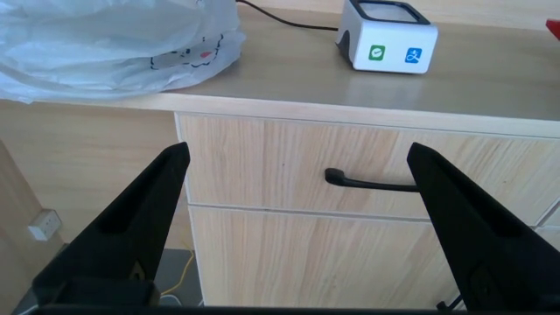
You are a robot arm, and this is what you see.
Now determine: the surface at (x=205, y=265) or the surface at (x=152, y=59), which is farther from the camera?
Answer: surface at (x=205, y=265)
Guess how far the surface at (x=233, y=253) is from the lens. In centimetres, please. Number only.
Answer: 41
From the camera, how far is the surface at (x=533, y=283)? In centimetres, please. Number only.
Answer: 7
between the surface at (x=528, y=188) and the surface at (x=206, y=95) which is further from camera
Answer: surface at (x=528, y=188)
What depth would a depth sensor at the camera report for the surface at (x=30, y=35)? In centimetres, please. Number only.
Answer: 18
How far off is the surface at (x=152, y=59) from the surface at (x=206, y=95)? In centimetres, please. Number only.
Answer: 5
